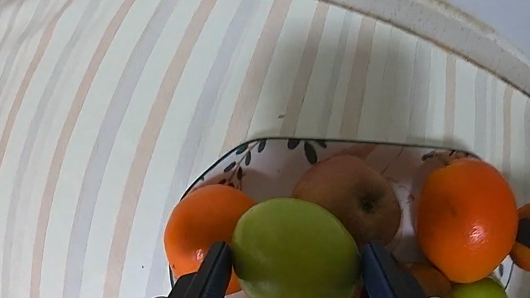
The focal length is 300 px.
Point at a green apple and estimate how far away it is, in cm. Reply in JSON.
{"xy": [296, 260], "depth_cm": 10.0}
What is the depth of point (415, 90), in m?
0.25
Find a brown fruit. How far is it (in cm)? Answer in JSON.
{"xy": [342, 183], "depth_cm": 15.2}
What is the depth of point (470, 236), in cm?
15.2
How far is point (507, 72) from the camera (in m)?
0.26
